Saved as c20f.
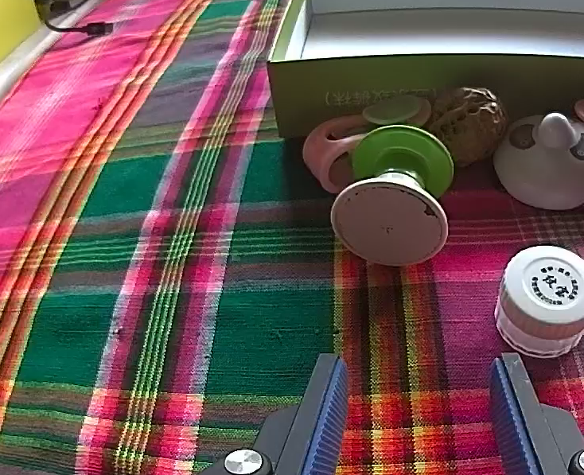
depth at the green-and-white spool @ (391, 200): 0.133 meters
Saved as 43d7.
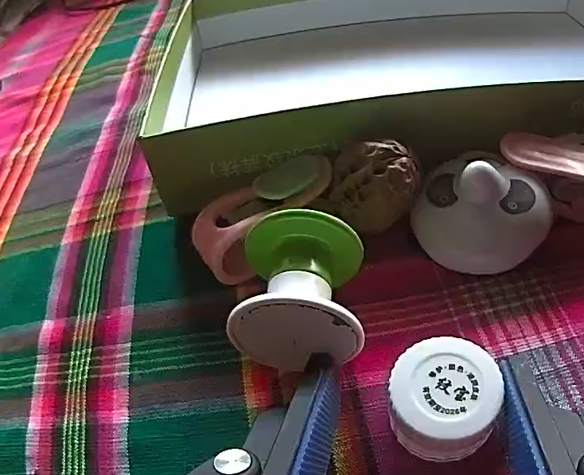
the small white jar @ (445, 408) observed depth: 0.101 meters
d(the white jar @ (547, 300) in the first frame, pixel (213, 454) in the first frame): 0.096 meters
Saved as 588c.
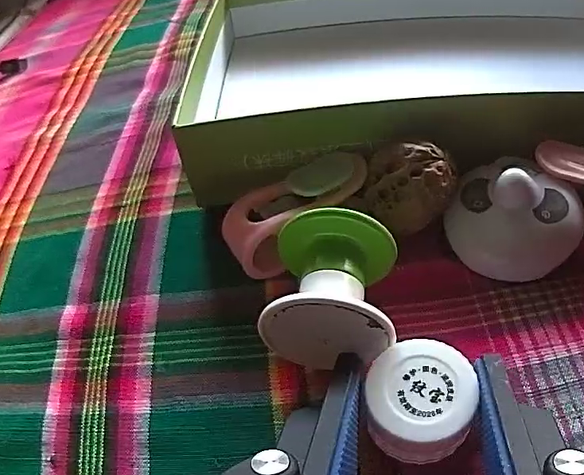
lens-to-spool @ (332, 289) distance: 0.117 meters
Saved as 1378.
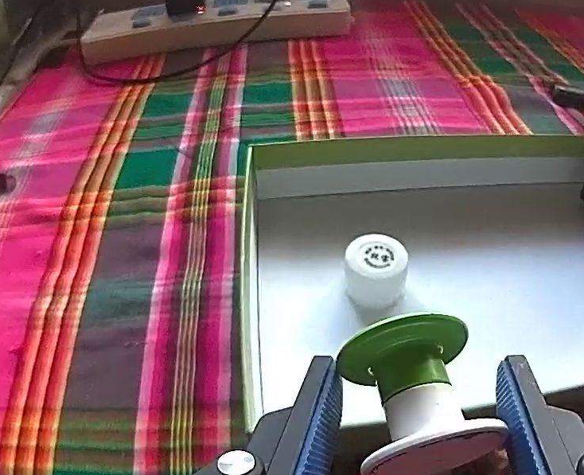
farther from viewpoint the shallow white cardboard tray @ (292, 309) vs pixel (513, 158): Pixel (513, 158)
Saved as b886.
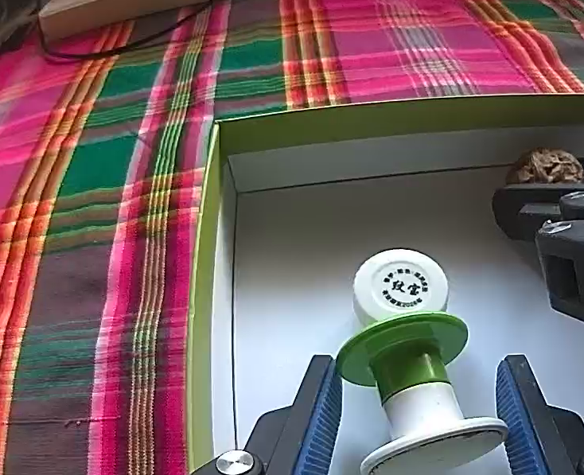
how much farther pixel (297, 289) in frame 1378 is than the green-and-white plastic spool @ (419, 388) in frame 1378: 0.117 meters
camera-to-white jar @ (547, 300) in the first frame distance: 0.111 meters
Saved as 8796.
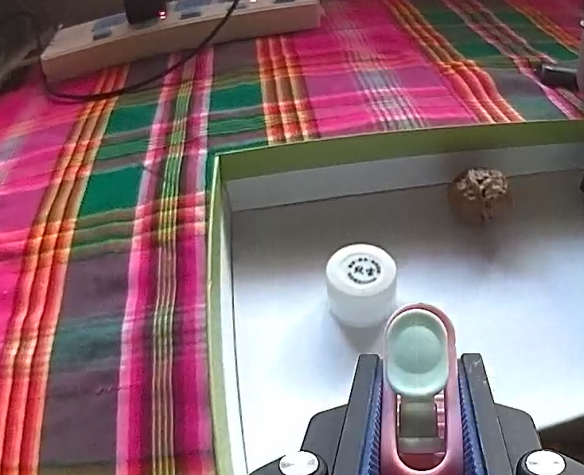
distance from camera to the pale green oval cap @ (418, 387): 0.102 meters
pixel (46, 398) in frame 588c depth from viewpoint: 0.140 meters
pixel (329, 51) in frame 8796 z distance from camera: 0.364 meters
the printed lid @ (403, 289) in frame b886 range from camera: 0.131 meters
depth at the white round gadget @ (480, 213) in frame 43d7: 0.137 meters
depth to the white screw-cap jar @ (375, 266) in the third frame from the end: 0.199 meters
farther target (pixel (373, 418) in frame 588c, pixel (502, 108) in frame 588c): Pixel (502, 108) in frame 588c
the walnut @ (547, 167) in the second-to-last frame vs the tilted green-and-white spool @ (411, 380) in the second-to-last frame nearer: The tilted green-and-white spool
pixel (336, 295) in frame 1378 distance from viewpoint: 0.213 meters
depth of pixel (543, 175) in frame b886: 0.150 meters
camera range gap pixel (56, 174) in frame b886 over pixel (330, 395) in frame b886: 0.114 meters
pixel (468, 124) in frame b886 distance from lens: 0.168 meters
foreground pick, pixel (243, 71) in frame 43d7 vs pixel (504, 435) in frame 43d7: Pixel (504, 435) in frame 43d7
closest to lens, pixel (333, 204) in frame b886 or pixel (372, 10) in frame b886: Pixel (333, 204) in frame b886
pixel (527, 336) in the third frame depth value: 0.127 meters
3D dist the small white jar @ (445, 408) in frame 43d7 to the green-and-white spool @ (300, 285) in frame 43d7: 0.045 meters
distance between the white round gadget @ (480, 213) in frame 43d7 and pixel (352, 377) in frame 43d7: 0.061 meters
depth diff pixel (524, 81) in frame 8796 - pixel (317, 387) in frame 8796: 0.143 meters
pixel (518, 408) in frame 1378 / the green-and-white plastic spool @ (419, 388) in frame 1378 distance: 0.022 meters
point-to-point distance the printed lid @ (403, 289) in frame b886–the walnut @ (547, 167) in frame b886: 0.071 meters
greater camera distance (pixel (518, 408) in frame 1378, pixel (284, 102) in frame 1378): Pixel (284, 102) in frame 1378
